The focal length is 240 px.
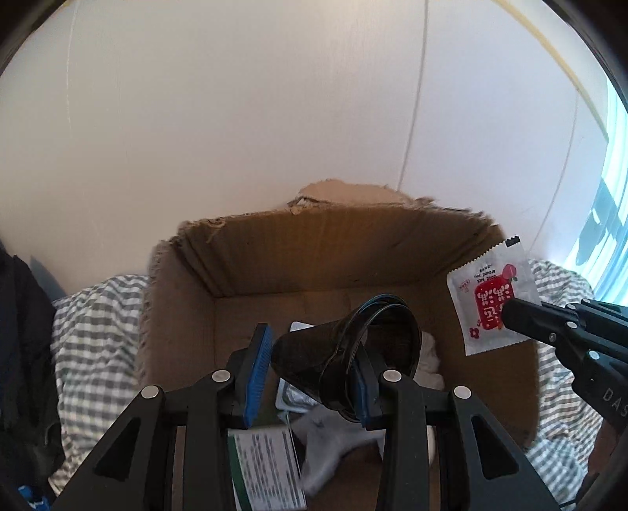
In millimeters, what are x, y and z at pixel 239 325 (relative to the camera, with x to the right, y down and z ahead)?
(-70, 61, 239)

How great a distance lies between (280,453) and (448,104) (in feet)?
1.12

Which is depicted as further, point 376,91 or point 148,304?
point 376,91

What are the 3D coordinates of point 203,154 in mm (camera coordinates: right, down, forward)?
(-99, -107, 197)

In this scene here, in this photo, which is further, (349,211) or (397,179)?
(397,179)

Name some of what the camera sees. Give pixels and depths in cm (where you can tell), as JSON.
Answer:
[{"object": "open cardboard box", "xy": [334, 252], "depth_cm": 18.9}, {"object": "black plastic cup", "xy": [393, 334]}, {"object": "sachet", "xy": [491, 299]}, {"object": "green-and-white leaflet", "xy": [267, 468], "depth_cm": 11.8}]

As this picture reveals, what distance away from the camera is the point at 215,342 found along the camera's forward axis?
8.94 inches

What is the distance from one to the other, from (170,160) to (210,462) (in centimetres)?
24.2

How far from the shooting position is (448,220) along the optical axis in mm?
158

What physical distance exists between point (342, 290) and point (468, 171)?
219 mm

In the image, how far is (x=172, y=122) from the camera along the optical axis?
0.549 ft

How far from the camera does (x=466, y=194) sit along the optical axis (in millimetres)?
257

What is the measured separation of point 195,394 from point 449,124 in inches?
11.92

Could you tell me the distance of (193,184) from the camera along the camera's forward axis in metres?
0.22

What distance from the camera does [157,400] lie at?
0.197 feet

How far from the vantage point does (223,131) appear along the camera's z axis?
185 mm

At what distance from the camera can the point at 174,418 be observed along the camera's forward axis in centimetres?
6.1

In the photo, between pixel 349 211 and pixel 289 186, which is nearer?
pixel 349 211
